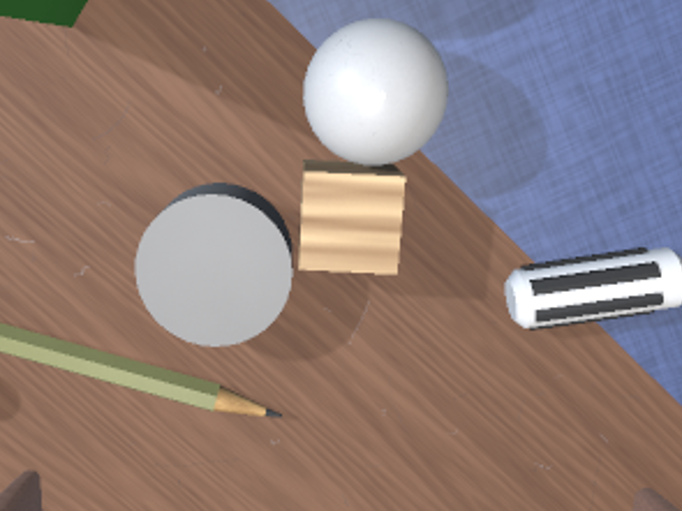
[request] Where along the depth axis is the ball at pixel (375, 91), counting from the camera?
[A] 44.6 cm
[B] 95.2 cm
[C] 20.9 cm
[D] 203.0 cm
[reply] C
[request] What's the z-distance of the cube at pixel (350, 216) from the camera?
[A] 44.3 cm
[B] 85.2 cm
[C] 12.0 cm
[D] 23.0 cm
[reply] D
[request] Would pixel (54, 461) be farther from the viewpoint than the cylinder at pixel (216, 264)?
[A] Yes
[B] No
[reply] A
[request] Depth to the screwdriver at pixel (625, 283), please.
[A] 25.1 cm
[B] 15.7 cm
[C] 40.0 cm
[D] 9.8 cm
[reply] A
